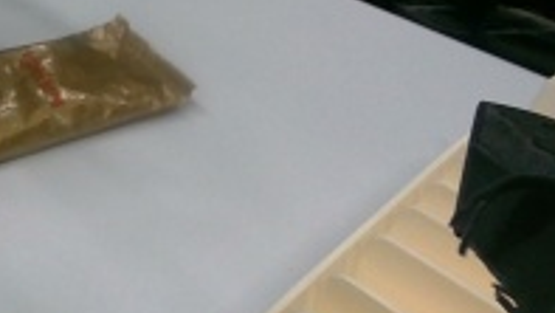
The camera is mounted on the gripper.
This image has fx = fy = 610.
<question>What's the depth to the surface at (469, 204)?
A. 4.0 inches
B. 5.8 inches</question>
<answer>A</answer>
<question>What distance separates the packet at (18, 97) from the camera?
A. 27.7 inches
B. 13.1 inches</question>
<answer>B</answer>
<question>how far away is the surface at (66, 29) from the camera in this shot
A. 4.7 inches
B. 9.1 inches
C. 17.7 inches
D. 34.6 inches</question>
<answer>C</answer>
<question>How much more distant from the viewpoint is the surface at (516, 38) than the surface at (333, 207)?
A. 68.2 inches
B. 47.6 inches
C. 97.6 inches</question>
<answer>A</answer>
<question>Which has more distance from the camera: the surface at (449, 7) or the surface at (229, 142)?
A. the surface at (449, 7)
B. the surface at (229, 142)</question>
<answer>A</answer>
